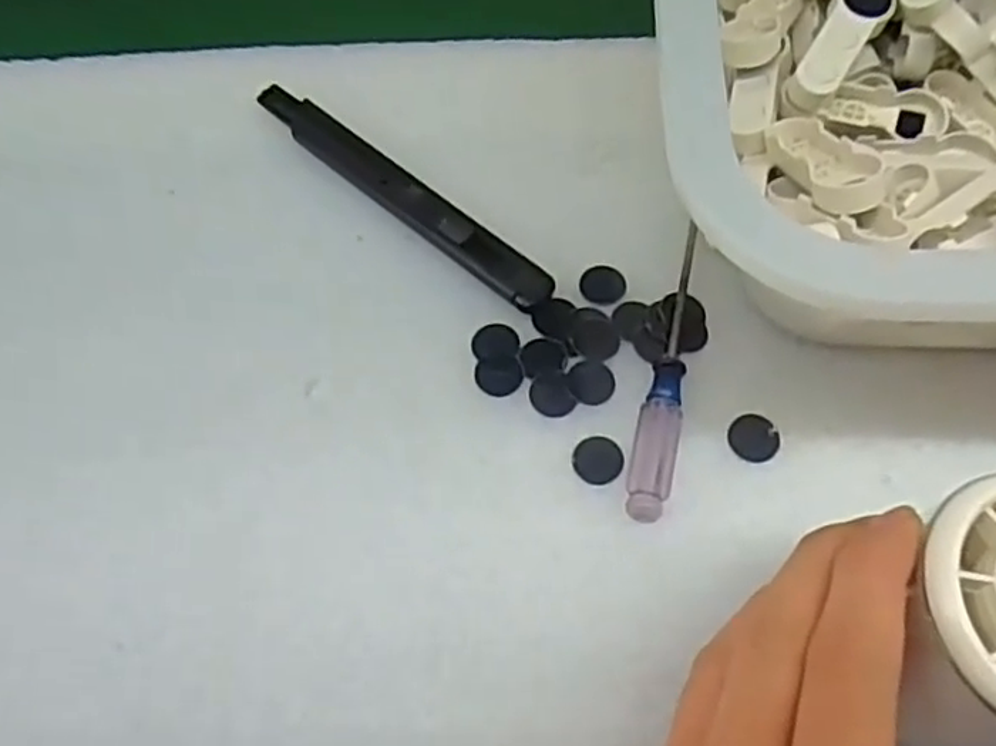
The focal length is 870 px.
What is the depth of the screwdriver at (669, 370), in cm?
27.1
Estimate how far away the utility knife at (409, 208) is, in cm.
30.4
